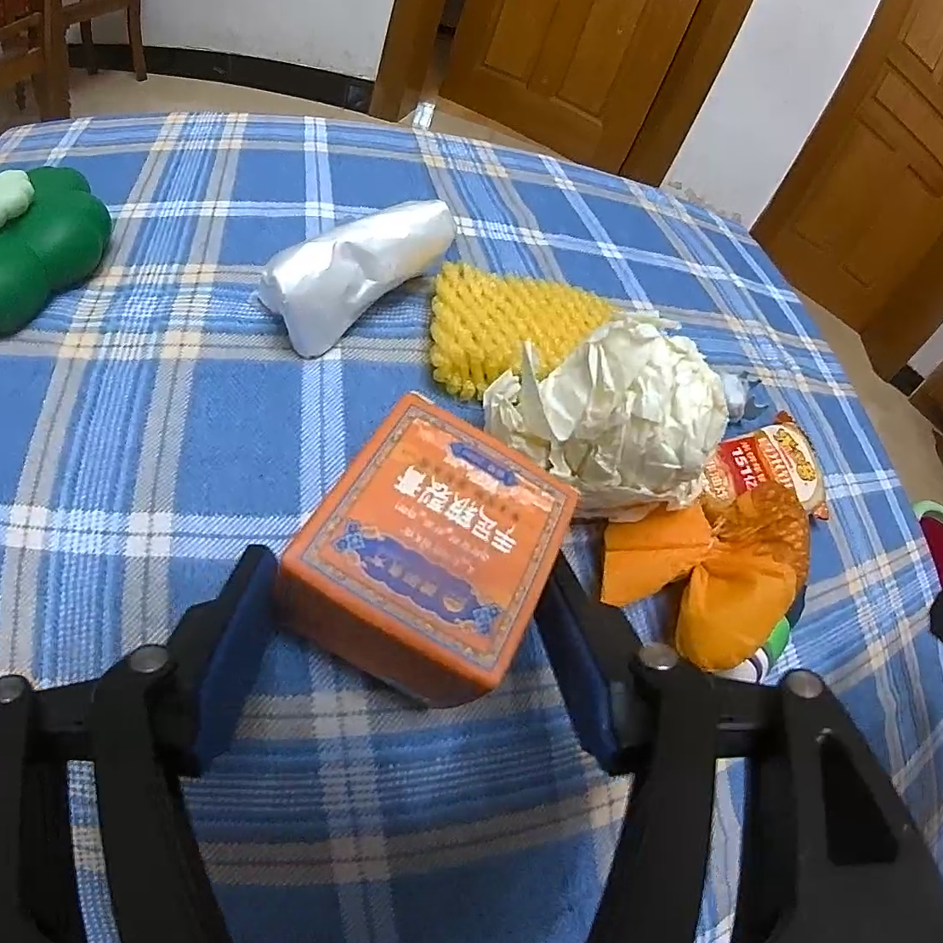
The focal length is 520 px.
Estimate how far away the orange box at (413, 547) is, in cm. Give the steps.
True size: about 4.3 cm
Endpoints: (328, 496), (530, 616)
Size in the image = sqrt((530 - 328)^2 + (616 - 496)^2) = 235 px
Distance = focal length * true size / size in the image = 520 * 4.3 / 235 = 9.5 cm
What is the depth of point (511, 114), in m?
1.68
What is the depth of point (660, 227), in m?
0.29
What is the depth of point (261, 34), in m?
1.40
